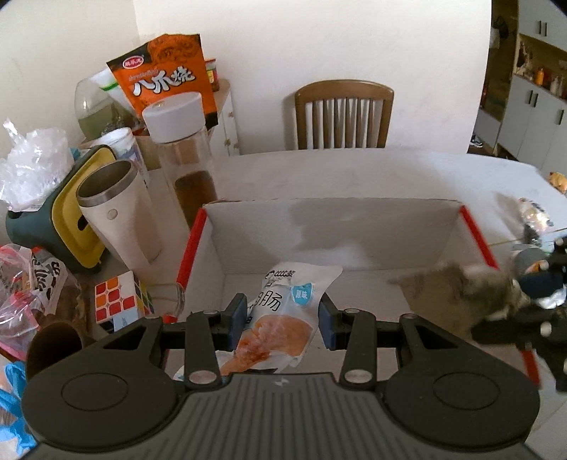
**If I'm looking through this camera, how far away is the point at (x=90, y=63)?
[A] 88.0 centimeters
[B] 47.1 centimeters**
[B] 47.1 centimeters

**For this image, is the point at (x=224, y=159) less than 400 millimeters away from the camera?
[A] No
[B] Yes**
[A] No

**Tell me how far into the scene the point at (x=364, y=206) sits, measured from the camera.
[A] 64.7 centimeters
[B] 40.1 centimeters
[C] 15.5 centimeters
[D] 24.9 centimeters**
[D] 24.9 centimeters

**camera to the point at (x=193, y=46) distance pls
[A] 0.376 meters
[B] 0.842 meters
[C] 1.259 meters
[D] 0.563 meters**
[A] 0.376 meters

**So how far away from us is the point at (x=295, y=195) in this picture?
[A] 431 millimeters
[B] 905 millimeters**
[A] 431 millimeters

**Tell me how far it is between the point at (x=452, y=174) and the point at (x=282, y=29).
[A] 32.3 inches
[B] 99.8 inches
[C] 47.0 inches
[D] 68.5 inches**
[A] 32.3 inches

